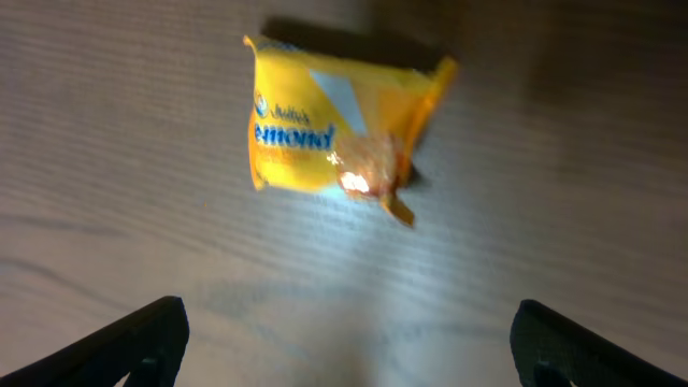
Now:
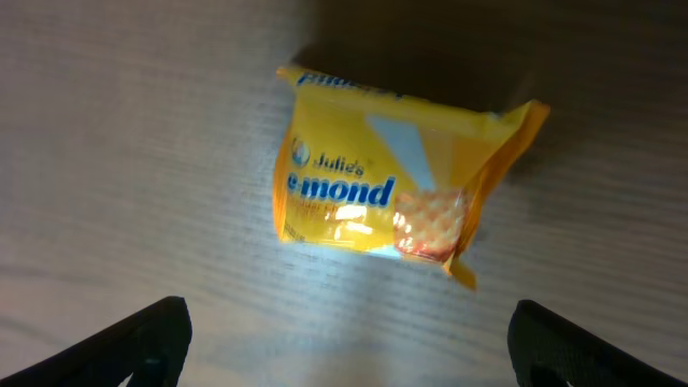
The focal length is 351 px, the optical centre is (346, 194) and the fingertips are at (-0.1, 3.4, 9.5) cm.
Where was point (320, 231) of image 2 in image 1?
[281, 174]
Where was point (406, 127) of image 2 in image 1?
[342, 81]
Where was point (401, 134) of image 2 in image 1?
[338, 88]
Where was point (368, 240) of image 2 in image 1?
[319, 180]
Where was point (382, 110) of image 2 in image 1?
[323, 68]
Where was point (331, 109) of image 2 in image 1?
[283, 68]
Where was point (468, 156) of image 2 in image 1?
[393, 105]
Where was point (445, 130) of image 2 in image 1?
[373, 83]
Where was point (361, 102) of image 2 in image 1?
[306, 62]
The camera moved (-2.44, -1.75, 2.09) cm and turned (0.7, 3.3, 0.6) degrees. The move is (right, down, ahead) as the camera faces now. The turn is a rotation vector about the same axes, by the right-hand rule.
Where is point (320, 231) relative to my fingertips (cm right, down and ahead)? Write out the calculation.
Match in image 1: (281, 174)
Lens distortion: small
With the camera's turn undone = (281, 174) rotated by (-0.7, -3.3, -0.6) degrees = (260, 179)
Parallax in x = 260 - 320 = -60 px
Pixels from centre = 260 - 346 = -86 px
Depth = (focal length * move right - pixels from centre * move ahead) / parallax = (351 * (-2.44) - (-86) * 2.09) / (-60) = (-856.44 - (-179.74)) / (-60) = -676.7 / (-60) = 11.3 cm
Right of the camera = (x - centre x) * depth / focal length = (320 - 346) * 11.3 / 351 = -0.8 cm
Down from the camera = (y - centre y) * depth / focal length = (231 - 194) * 11.3 / 351 = 1.2 cm
From the fingertips = (right, down, depth) - fingertips = (-0.8, 1.2, 11.3) - (-0.1, 3.4, 9.5) = (-0.7, -2.2, 1.8) cm
Between the fingers? no
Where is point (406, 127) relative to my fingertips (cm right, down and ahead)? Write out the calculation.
Match in image 1: (342, 81)
Lens distortion: small
With the camera's turn undone = (342, 81) rotated by (-0.7, -3.3, -0.6) degrees = (321, 86)
Parallax in x = 321 - 406 = -85 px
Pixels from centre = 321 - 346 = -25 px
Depth = (focal length * move right - pixels from centre * move ahead) / parallax = (351 * (-2.44) - (-25) * 2.09) / (-85) = (-856.44 - (-52.25)) / (-85) = -804.19 / (-85) = 9.5 cm
Right of the camera = (x - centre x) * depth / focal length = (406 - 346) * 9.5 / 351 = 1.6 cm
Down from the camera = (y - centre y) * depth / focal length = (127 - 194) * 9.5 / 351 = -1.8 cm
From the fingertips = (right, down, depth) - fingertips = (1.6, -1.8, 9.5) - (-0.1, 3.4, 9.5) = (1.7, -5.2, 0.0) cm
Between the fingers? no
